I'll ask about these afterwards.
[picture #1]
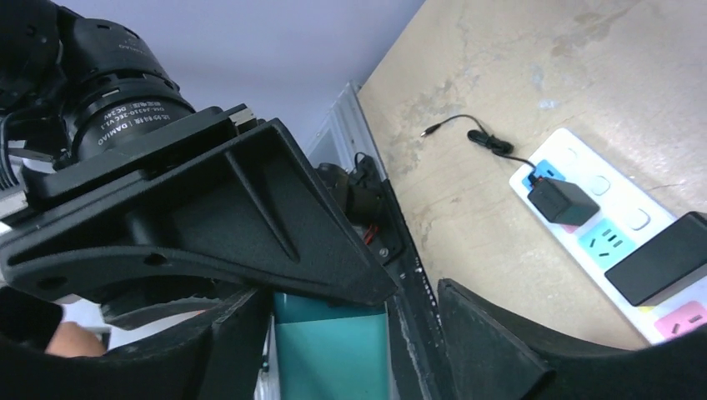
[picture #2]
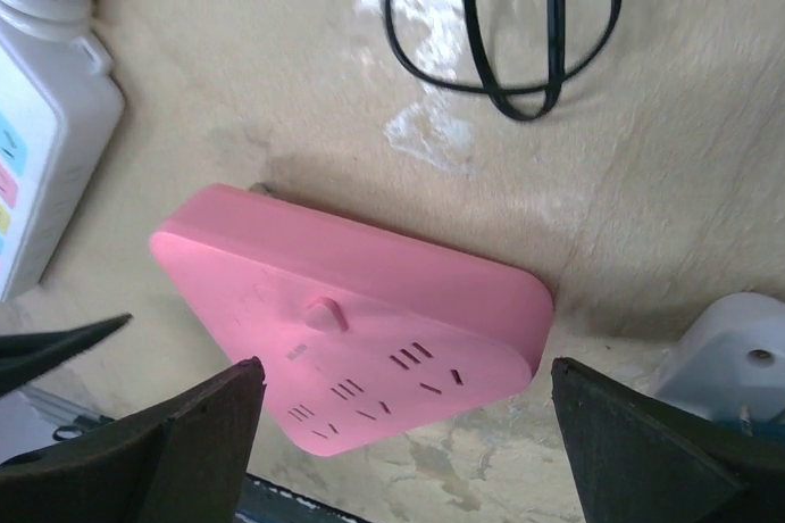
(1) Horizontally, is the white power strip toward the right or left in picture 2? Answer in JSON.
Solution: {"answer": "left"}
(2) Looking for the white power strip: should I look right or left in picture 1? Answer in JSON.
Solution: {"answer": "right"}
